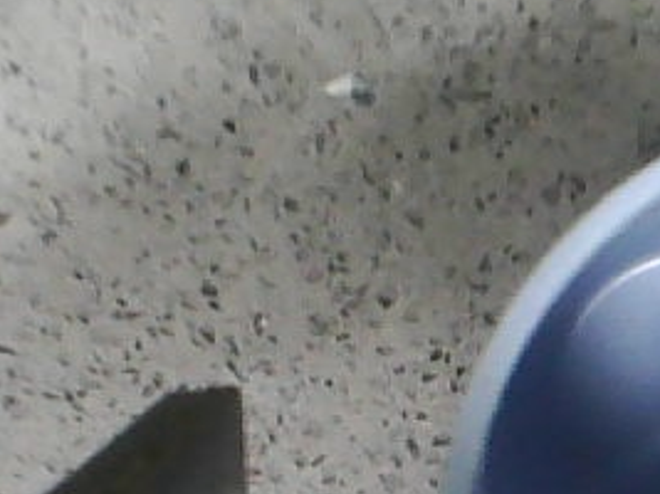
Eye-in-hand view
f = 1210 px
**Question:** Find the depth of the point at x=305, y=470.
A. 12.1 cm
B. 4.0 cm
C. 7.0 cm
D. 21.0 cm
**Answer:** D

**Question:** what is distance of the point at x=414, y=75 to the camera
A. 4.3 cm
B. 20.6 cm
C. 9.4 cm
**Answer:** B

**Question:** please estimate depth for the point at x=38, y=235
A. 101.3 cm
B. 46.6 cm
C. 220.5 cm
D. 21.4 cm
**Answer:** D

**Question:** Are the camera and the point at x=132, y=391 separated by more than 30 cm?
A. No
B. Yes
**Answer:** A

